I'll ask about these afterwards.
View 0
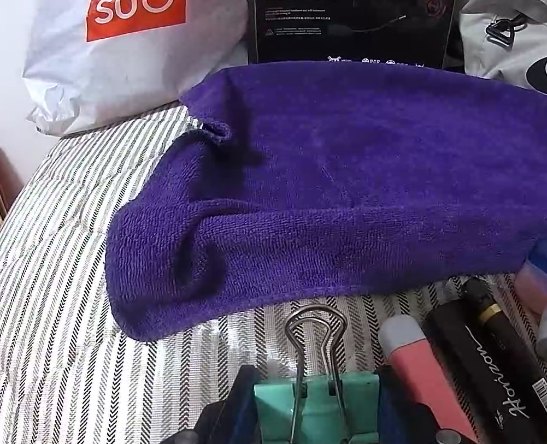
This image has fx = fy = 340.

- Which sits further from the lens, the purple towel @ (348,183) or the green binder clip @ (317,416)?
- The purple towel is deeper.
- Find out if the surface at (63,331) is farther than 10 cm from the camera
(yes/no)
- yes
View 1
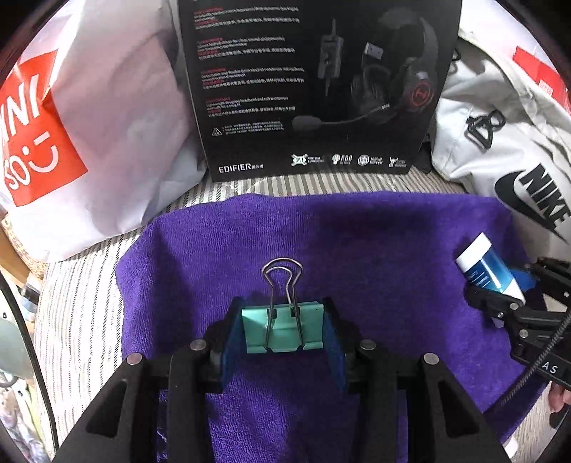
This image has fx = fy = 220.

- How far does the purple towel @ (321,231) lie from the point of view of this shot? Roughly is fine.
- 14 cm, roughly.
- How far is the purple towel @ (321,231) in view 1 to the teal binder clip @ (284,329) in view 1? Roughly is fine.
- About 7 cm.
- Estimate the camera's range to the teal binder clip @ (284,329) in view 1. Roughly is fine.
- Around 11 cm.
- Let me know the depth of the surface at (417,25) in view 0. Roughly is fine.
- It's roughly 30 cm from the lens.
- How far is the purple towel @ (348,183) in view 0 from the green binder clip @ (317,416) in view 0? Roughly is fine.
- Approximately 13 cm.
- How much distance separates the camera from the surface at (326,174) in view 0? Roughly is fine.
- Maybe 20 cm.
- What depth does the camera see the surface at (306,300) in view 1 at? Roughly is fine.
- It's 13 cm away.
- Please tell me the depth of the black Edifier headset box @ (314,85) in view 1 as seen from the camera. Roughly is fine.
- Its depth is about 12 cm.
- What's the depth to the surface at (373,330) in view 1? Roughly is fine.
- Somewhere near 12 cm.
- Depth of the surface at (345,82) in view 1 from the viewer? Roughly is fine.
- The camera is 12 cm from the surface at (345,82) in view 1.
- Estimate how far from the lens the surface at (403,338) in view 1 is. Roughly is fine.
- Roughly 12 cm.
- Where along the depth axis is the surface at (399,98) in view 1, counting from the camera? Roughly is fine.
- Roughly 13 cm from the viewpoint.
